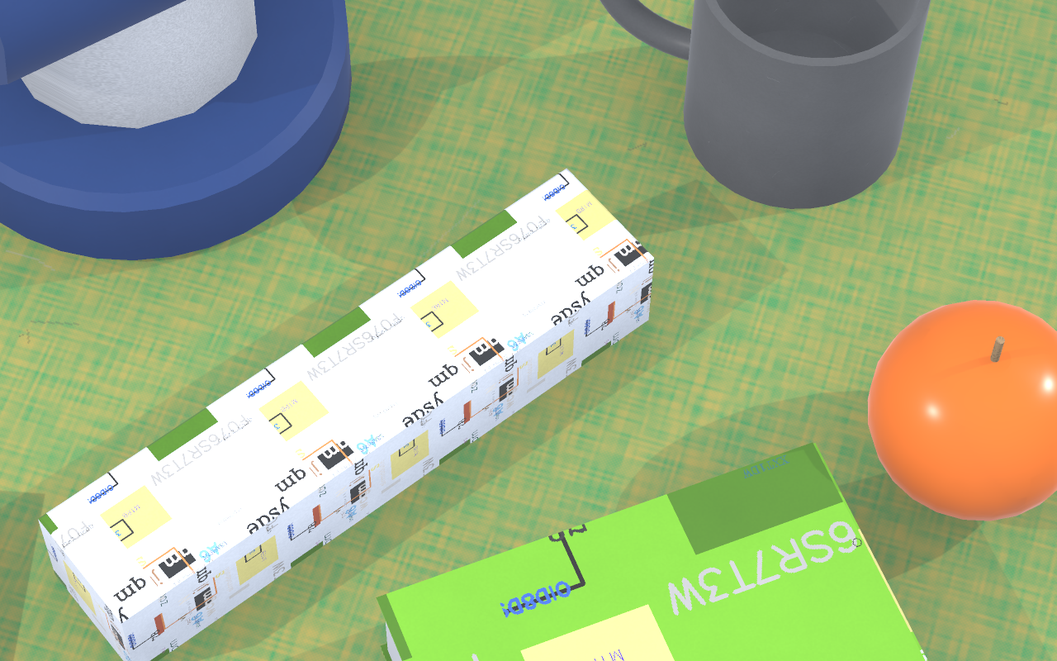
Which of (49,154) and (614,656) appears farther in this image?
(49,154)

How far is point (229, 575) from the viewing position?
2.579 ft

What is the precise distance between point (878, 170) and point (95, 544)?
27.7 cm

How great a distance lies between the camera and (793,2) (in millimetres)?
897

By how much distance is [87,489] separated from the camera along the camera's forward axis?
0.78m

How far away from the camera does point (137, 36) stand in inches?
31.98

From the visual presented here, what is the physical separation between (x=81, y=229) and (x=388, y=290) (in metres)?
0.10

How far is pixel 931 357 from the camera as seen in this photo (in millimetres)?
786

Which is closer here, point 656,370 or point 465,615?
point 465,615

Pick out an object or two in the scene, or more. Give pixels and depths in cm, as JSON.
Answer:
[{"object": "box", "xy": [348, 420], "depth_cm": 79.5}]

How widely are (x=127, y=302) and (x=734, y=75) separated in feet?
0.65

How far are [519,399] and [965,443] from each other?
0.14m

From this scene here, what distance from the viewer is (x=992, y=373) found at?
779mm

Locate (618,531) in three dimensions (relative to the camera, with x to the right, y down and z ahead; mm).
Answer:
(25, 57, 782)

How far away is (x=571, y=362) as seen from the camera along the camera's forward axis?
83.9 centimetres

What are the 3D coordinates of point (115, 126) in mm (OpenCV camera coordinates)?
(-126, -62, 849)

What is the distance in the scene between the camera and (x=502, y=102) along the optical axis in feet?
2.95
